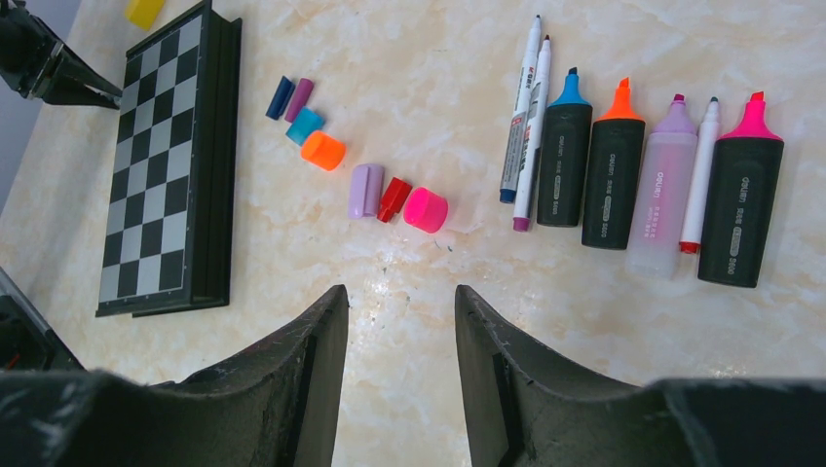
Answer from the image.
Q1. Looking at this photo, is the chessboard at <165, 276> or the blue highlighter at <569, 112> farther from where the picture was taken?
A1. the chessboard

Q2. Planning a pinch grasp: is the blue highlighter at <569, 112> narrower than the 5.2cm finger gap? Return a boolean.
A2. true

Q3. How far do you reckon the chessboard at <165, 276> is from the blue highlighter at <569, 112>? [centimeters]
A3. approximately 36.4cm

